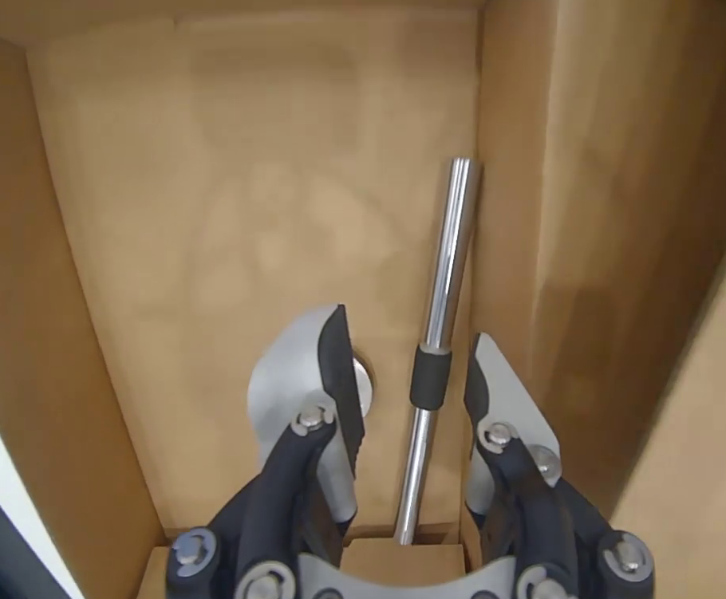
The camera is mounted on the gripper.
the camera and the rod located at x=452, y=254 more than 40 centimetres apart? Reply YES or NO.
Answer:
NO
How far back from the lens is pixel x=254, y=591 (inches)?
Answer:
2.2 inches.
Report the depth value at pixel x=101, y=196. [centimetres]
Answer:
It's 20.1 centimetres away.
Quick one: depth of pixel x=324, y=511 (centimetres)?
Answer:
I'd estimate 8.5 centimetres.
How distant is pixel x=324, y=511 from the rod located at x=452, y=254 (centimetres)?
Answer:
13.1 centimetres or so.
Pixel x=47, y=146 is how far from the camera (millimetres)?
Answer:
Estimated at 188 millimetres.
